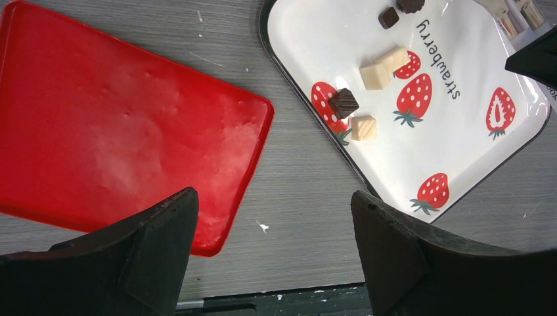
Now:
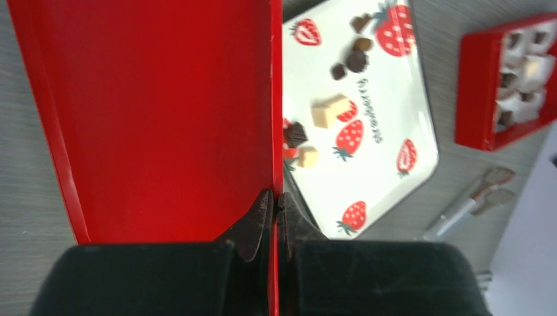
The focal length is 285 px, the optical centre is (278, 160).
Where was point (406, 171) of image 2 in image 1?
[501, 129]
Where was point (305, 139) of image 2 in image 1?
[357, 106]
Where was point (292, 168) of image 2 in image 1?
[345, 143]
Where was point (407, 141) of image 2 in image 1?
[499, 91]
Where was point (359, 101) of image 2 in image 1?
[422, 49]
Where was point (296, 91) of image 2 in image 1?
[337, 51]
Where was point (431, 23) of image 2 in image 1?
out of view
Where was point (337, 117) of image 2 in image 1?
[395, 74]
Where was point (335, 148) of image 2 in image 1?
[397, 112]
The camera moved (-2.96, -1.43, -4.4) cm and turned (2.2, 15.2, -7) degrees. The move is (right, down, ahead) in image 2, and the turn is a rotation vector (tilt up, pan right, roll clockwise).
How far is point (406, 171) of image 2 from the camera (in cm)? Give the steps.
In image 1: (501, 129)
Lens distortion: small
With the camera's turn undone = (501, 129) rotated by (-2.2, -15.2, 7) degrees = (399, 163)
Disparity in y = 163 − 171 = -8 px, too small to triangulate
Estimated depth ≈ 49.9 cm
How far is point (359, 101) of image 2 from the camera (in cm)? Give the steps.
In image 1: (422, 49)
Lens distortion: small
With the camera's turn undone = (422, 49) rotated by (-2.2, -15.2, 7) degrees = (346, 83)
Disparity in y = 83 − 101 = -18 px
Pixels from centre = 83 − 160 = -77 px
Depth = (focal length × move down − pixels from centre × move ahead) / disparity = (285 × (-1.43) − (-77) × (-4.4)) / (-18) = (-407.55 − 338.8) / (-18) = -746.35 / (-18) = 41.5 cm
